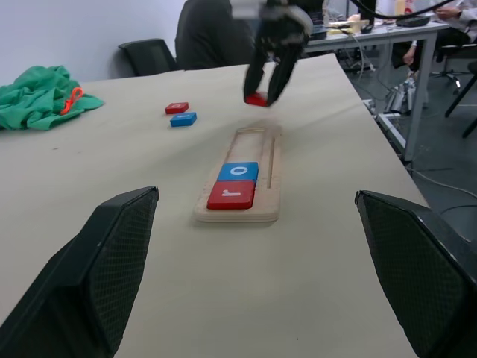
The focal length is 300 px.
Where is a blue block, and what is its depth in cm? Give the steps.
Position in the image: (232, 171)
Edge pixels: (221, 170), (257, 172)
Apparent span = √((257 − 221)² + (172 − 170)²) = 36 px
Actual span ≈ 3.0 cm
Distance from the camera = focal length × actual span / apparent span = 300 × 3.0 / 36 = 25.0 cm
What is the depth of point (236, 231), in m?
0.189
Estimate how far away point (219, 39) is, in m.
0.935
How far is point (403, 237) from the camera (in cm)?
7.4
